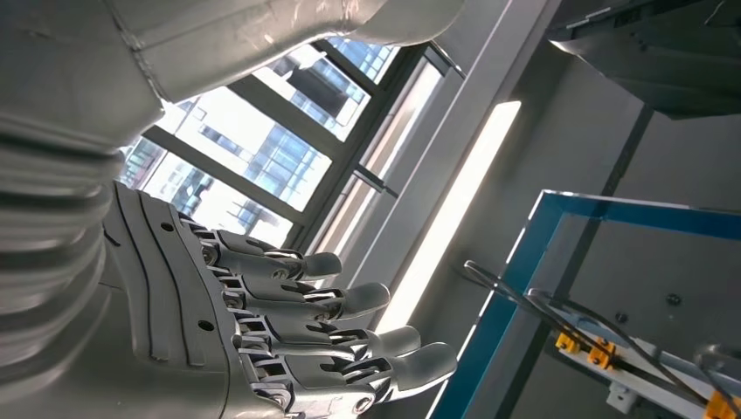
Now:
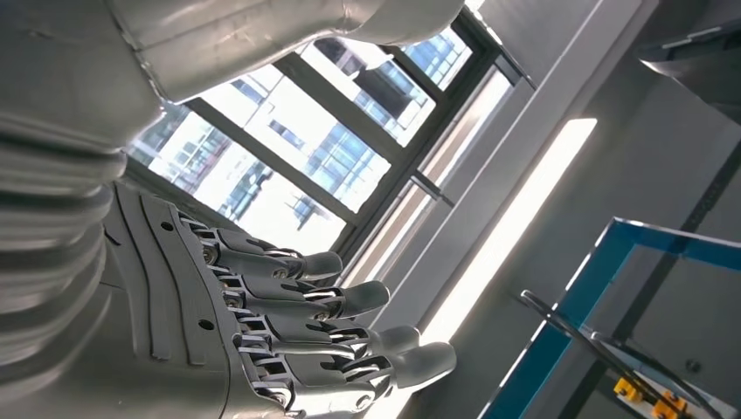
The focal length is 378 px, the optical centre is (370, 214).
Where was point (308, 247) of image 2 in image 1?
hidden
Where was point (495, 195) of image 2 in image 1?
[437, 182]
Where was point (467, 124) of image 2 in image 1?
[404, 116]
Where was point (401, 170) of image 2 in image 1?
[343, 166]
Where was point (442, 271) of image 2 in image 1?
[393, 261]
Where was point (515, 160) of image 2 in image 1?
[451, 147]
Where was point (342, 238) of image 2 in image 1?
[290, 239]
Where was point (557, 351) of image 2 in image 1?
[505, 320]
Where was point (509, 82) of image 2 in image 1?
[439, 73]
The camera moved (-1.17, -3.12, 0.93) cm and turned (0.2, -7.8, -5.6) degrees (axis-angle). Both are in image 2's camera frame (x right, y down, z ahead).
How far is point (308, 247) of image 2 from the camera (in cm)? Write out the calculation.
Same point in image 1: hidden, so can't triangulate
Depth ≈ 312.3 cm
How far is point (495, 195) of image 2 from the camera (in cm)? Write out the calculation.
Same point in image 1: (437, 182)
Lens distortion: small
Corrected for the turn = (437, 182) rotated by (-0.2, 7.8, 5.6) degrees = (495, 192)
Shift in y = 192 - 195 = -3 px, too small to triangulate
Depth ≈ 332.5 cm
